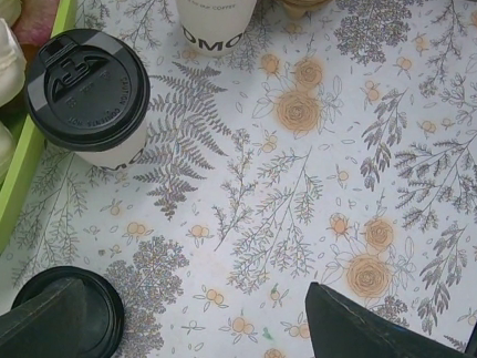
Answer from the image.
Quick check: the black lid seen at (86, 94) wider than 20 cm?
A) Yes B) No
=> B) No
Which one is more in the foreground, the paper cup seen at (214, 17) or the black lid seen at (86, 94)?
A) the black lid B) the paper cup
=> A) the black lid
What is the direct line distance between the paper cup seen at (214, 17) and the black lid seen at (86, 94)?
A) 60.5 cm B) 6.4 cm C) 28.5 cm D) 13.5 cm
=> D) 13.5 cm
